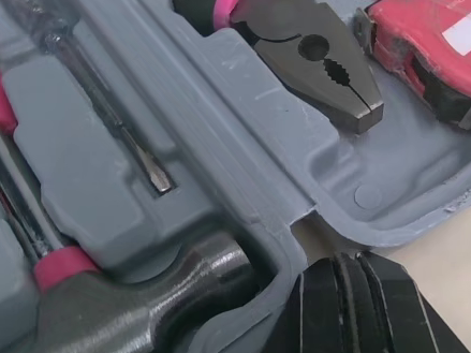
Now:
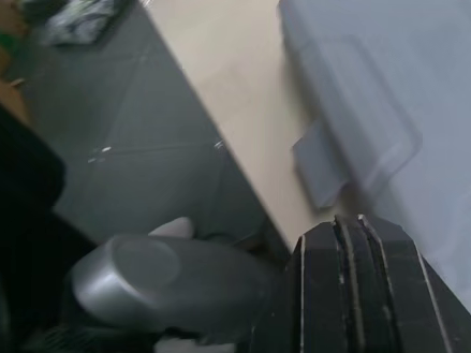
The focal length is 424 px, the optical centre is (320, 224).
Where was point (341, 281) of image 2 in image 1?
on the gripper
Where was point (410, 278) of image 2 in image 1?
on the gripper
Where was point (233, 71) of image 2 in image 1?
out of view
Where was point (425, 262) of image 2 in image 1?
on the gripper
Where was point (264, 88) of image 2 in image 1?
out of view
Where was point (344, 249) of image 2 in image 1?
on the gripper
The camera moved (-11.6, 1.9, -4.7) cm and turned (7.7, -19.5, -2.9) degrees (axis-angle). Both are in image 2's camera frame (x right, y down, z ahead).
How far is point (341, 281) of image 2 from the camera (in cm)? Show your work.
Same point in image 1: it moves with the camera, so can't triangulate
Depth ≈ 6.5 cm
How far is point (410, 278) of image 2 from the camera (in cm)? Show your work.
Same point in image 1: it moves with the camera, so can't triangulate
Depth ≈ 6.5 cm
